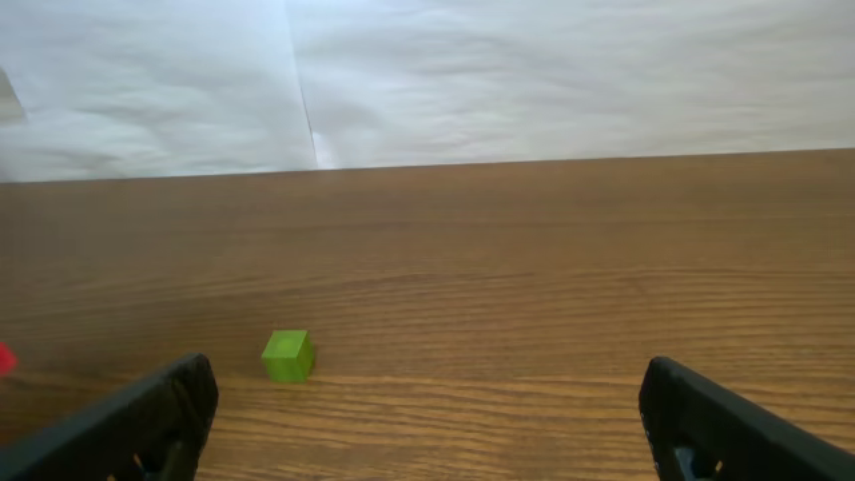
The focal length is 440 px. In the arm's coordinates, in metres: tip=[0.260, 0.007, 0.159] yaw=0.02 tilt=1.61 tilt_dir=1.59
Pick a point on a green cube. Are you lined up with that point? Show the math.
Green cube: pixel (287, 357)
Going straight down, the gripper lands: below the picture
Error right in the picture ~ -0.120 m
Error up in the picture ~ 0.144 m
Picture right, in the arm's axes = (cos(yaw), sin(yaw)) = (cos(0.02), sin(0.02)) = (1.000, 0.020)
Picture up, in the arm's axes = (-sin(yaw), cos(yaw)) = (-0.020, 1.000)
Move = error right * picture right + error up * picture up = -0.120 * (1.000, 0.020) + 0.144 * (-0.020, 1.000) = (-0.123, 0.142) m
Target = tip + move = (0.260, 0.007) + (-0.123, 0.142) = (0.137, 0.149) m
Length of the move = sqrt((-0.123)**2 + 0.142**2) = 0.188 m
Lined up (within 0.02 m)? 0.188 >= 0.02, so no
